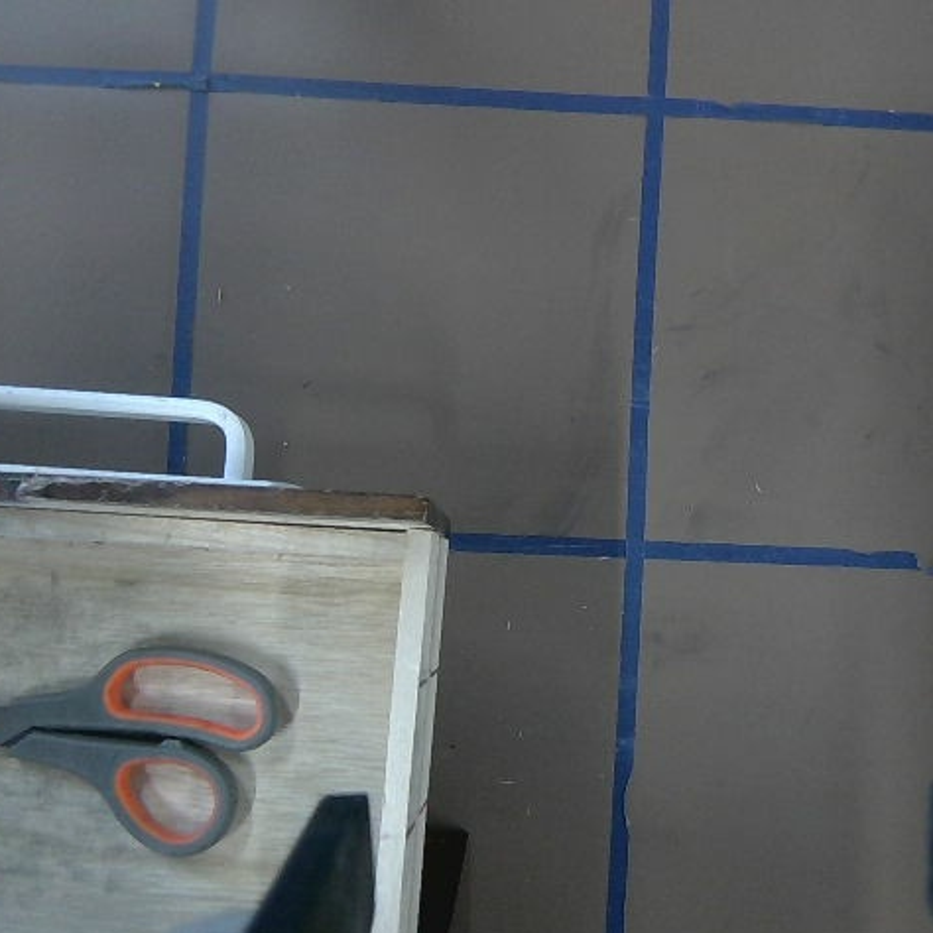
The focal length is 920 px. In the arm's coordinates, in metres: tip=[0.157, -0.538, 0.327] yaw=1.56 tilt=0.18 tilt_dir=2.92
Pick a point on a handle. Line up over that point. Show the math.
Handle: at (162, 414)
Where the gripper would land: (577, 619)
Offset right in the image ≈ -0.165 m
Offset up in the image ≈ 0.096 m
Image right, in the arm's axes = (cos(yaw), sin(yaw)) = (cos(1.56), sin(1.56)) = (0.011, 1.000)
Image up, in the arm's axes = (-sin(yaw), cos(yaw)) = (-1.000, 0.011)
Move = offset right × image right + offset up × image up = -0.165 × (0.011, 1.000) + 0.096 × (-1.000, 0.011) = (-0.098, -0.164) m
Target = tip + move = (0.157, -0.538) + (-0.098, -0.164) = (0.059, -0.702) m
Length of the move = √((-0.098)² + (-0.164)²) = 0.191 m
Lined up already (within 0.02 m)? 0.191 ≥ 0.02, so no
